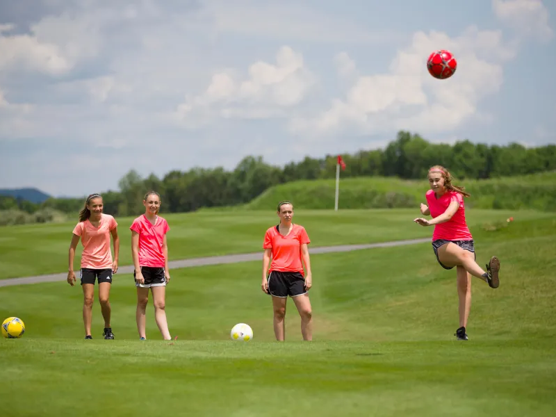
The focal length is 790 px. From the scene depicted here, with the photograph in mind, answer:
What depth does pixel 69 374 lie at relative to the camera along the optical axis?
7621 mm

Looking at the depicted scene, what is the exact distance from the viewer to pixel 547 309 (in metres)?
16.0

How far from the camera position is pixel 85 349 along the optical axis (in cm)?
940

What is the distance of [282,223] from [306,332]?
5.89ft

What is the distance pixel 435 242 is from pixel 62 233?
31.5m

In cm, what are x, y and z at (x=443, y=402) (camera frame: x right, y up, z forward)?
(138, -162, 659)

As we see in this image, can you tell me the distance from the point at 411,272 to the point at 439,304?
4705 millimetres

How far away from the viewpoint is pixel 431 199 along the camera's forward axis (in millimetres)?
11663

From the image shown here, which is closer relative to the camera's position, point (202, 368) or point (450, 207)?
point (202, 368)

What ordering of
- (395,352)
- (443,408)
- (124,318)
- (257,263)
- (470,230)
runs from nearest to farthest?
(443,408)
(395,352)
(124,318)
(257,263)
(470,230)

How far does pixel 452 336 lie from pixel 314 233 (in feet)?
79.4

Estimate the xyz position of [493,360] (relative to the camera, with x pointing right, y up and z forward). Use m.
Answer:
(2.37, -1.67, 8.69)

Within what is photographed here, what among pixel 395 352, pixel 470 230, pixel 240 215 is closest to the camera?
pixel 395 352

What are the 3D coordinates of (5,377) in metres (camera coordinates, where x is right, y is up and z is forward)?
(-2.59, -1.60, 7.45)

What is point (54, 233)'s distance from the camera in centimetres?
4064

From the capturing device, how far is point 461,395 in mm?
6852

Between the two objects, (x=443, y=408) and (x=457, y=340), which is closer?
(x=443, y=408)

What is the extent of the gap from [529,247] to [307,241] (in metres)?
12.0

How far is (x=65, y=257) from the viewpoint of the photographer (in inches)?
1266

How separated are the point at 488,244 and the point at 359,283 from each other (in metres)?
6.51

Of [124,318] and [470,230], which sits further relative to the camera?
[470,230]

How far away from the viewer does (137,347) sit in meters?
9.84

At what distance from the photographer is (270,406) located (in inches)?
256
